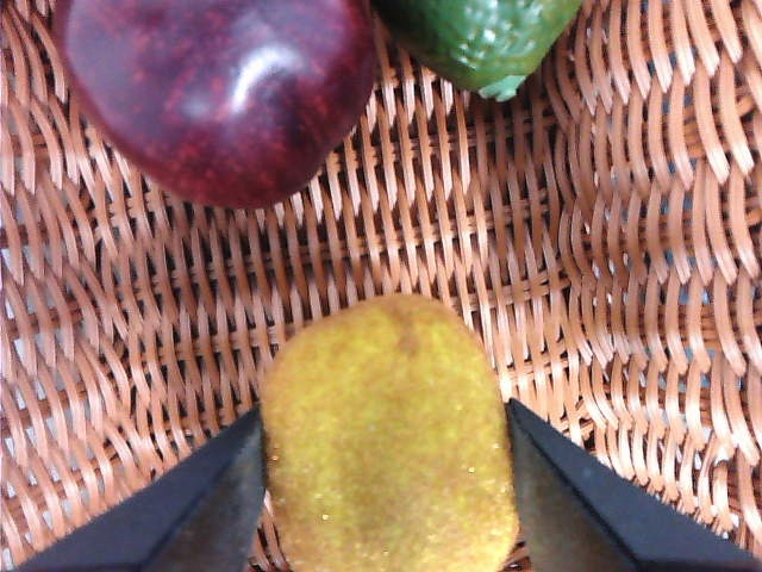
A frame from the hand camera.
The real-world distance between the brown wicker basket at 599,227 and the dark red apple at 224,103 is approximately 10 centimeters.
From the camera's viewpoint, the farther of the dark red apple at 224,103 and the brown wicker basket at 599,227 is the brown wicker basket.
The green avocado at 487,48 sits 11 centimeters from the camera.
